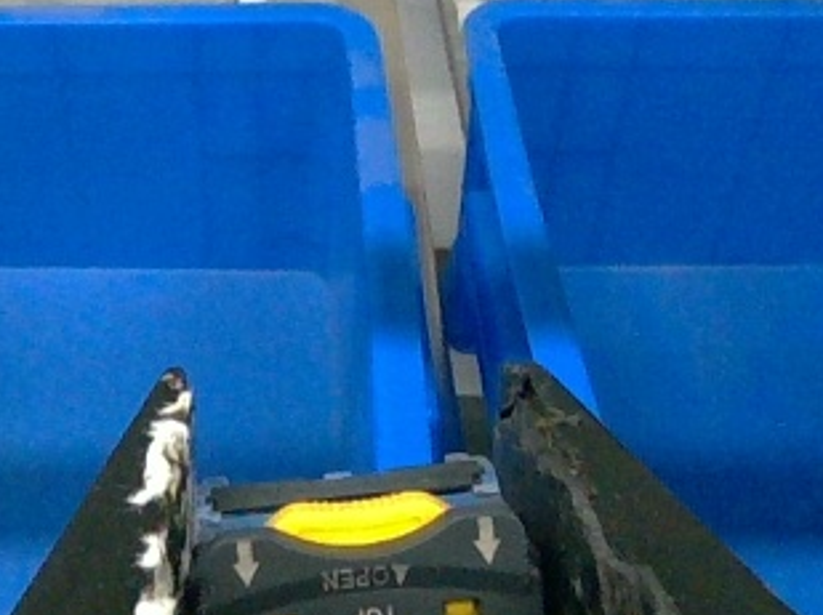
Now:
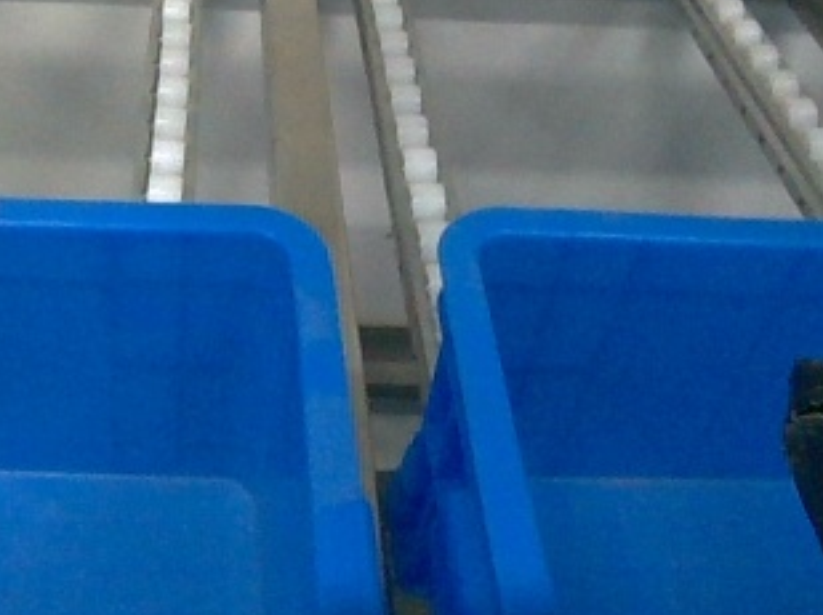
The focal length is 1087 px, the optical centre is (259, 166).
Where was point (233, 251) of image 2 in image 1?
[296, 40]
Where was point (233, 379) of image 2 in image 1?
[303, 165]
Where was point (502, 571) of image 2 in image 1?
[514, 229]
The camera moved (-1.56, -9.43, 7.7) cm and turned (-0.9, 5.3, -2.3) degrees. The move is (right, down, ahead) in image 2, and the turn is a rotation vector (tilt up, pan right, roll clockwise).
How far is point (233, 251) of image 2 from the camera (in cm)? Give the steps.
Same point in image 1: (296, 40)
Lens distortion: small
With the camera's turn undone = (296, 40) rotated by (0.9, -5.3, 2.3) degrees = (201, 22)
Disparity in y = 22 - 251 = -229 px
Pixels from centre = 22 - 166 = -144 px
Depth = (focal length × move down - pixels from centre × move ahead) / disparity = (1087 × (-9.43) - (-144) × 7.7) / (-229) = (-10250.41 - (-1108.8)) / (-229) = -9141.61 / (-229) = 39.9 cm
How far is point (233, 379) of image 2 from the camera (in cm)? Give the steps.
Same point in image 1: (303, 165)
Lens distortion: small
With the camera's turn undone = (303, 165) rotated by (0.9, -5.3, 2.3) degrees = (203, 148)
Disparity in y = 148 - 379 = -231 px
Pixels from centre = 148 - 166 = -18 px
Depth = (focal length × move down - pixels from centre × move ahead) / disparity = (1087 × (-9.43) - (-18) × 7.7) / (-231) = (-10250.41 - (-138.6)) / (-231) = -10111.81 / (-231) = 43.8 cm
